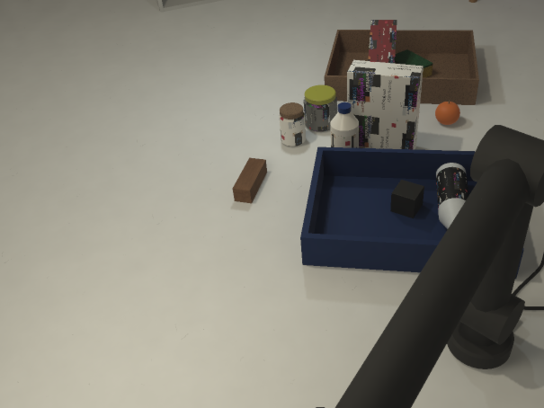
Question: Estimate the distance between the camera and the box at (385, 103).
[a] 6.6 feet
[b] 9.9 feet
[c] 4.3 feet
Answer: [c]

Question: Give an estimate of the distance between the jar at (319, 107) and the bottle at (450, 191).
[a] 3.0 feet
[b] 1.4 feet
[c] 0.6 feet
Answer: [b]

Question: Which is the more distant of the jar at (319, 107) and pixel (381, 361)?
[a] the jar at (319, 107)
[b] pixel (381, 361)
Answer: [a]

Question: How much more distant than pixel (11, 398) is the cube at (406, 199)?
[a] 0.7 feet
[b] 0.4 feet
[c] 0.1 feet
[d] 0.2 feet
Answer: [a]

Question: What's the camera's distance to pixel (350, 136)?
[a] 8.3 feet
[b] 2.3 feet
[c] 4.4 feet
[d] 1.2 feet
Answer: [c]

Question: The bottle at (450, 191) nearer to the lens than pixel (454, 61)?
[a] Yes
[b] No
Answer: [a]

Question: Between pixel (379, 245) and pixel (414, 43), which is nearer the lens?
[a] pixel (379, 245)
[b] pixel (414, 43)
Answer: [a]

